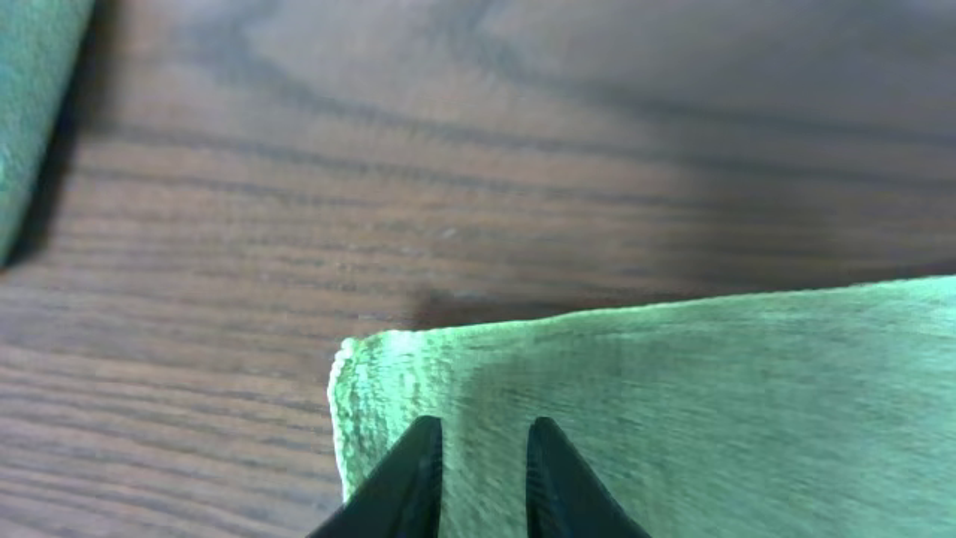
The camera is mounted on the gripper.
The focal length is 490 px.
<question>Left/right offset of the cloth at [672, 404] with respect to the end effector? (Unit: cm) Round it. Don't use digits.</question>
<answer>four centimetres to the right</answer>
